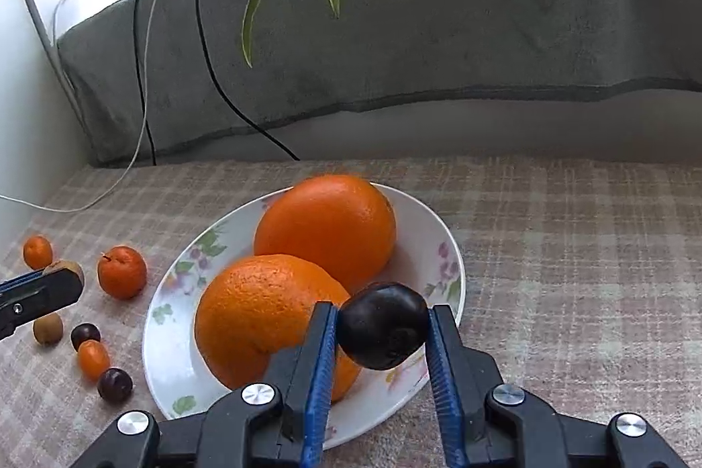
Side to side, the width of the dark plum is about 28 millimeters.
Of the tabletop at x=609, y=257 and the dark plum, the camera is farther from the tabletop.
